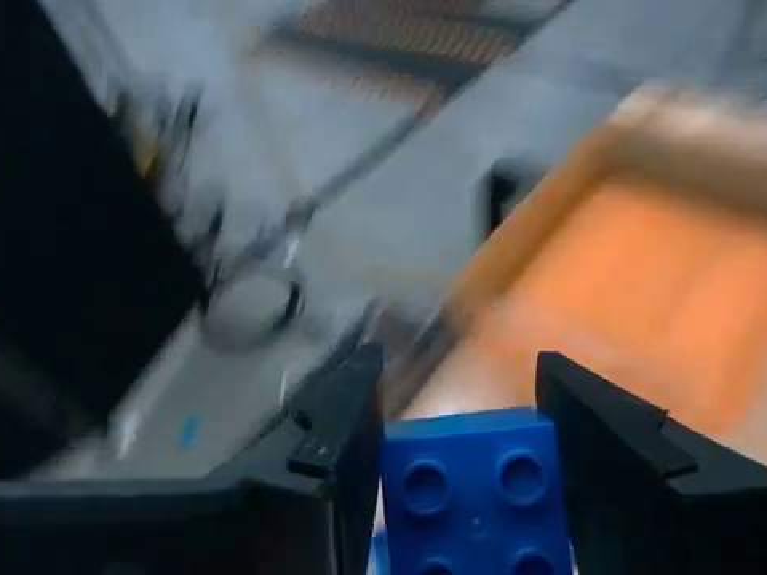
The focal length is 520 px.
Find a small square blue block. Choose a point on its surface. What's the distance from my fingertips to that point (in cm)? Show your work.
Where the fingertips would meet: pixel (466, 382), depth ~ 11.0 cm
Small square blue block: pixel (472, 486), depth ~ 8.6 cm
Ahead = object depth - fingertip depth = 8.6 - 11.0 = -2.4 cm
Right of the fingertips ~ -0.1 cm
Down from the fingertips ~ 1.3 cm
Distance = sqrt(ahead**2 + right**2 + down**2) = sqrt((-2.4)**2 + (-0.1)**2 + 1.3**2) = 2.7 cm
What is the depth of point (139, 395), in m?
1.317
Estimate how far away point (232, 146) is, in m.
2.030
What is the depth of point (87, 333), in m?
1.159
